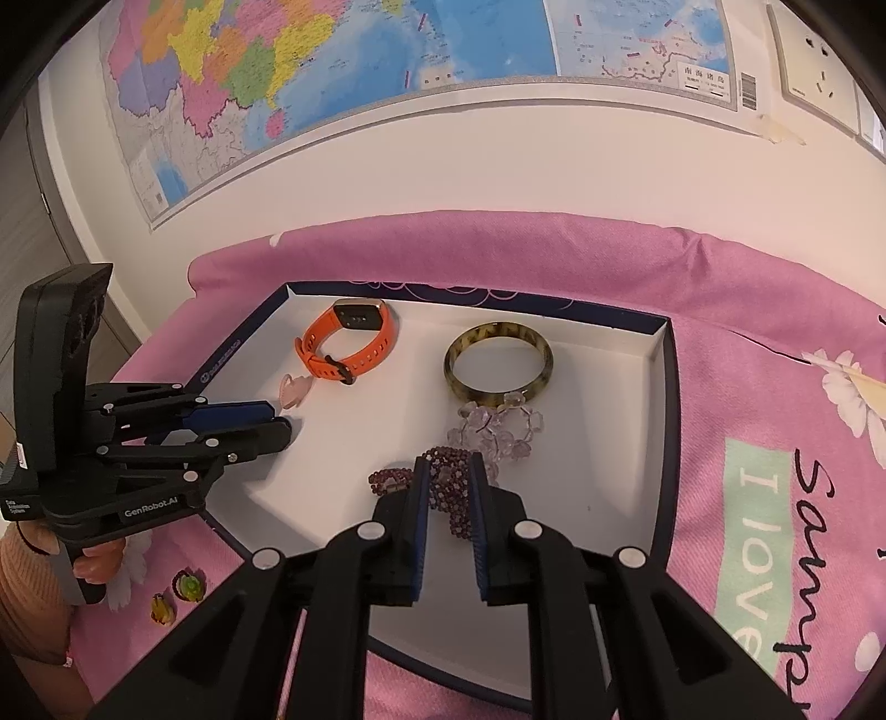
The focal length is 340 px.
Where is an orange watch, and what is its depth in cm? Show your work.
Position in the image: (355, 313)
Opposite edges: (312, 374), (386, 306)
Size in the image = √((386 - 312)² + (374 - 306)²) = 100 px
Physical size ≈ 6.6 cm
Distance from the camera = focal length × physical size / size in the image = 340 × 6.6 / 100 = 22.4 cm
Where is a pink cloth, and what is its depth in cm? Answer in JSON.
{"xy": [552, 256], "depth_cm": 24.5}
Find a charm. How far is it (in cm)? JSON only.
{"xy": [189, 589], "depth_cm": 12.2}
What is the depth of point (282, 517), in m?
0.15
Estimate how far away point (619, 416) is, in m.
0.16
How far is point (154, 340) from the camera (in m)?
0.36
